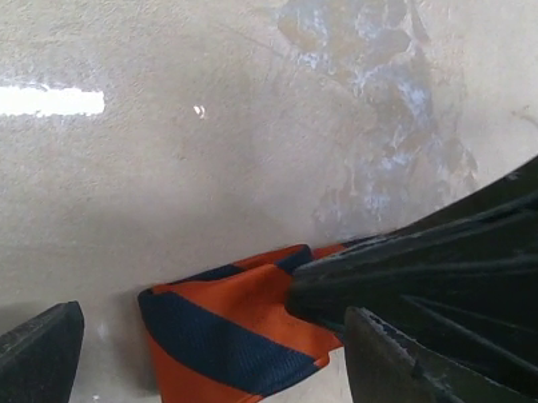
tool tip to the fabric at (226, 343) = 2.3cm
